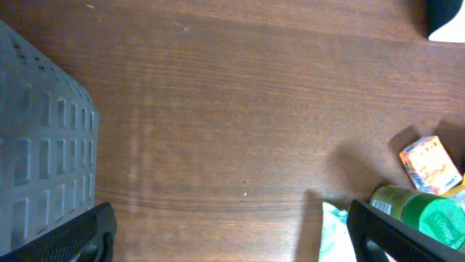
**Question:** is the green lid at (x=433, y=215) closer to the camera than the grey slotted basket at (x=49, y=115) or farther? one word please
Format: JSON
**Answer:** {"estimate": "farther"}

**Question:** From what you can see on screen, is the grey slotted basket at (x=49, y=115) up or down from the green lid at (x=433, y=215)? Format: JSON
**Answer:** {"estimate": "up"}

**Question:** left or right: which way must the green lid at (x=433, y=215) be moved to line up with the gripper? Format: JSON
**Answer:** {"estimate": "left"}

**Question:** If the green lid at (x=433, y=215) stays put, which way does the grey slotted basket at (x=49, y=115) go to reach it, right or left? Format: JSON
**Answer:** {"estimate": "right"}

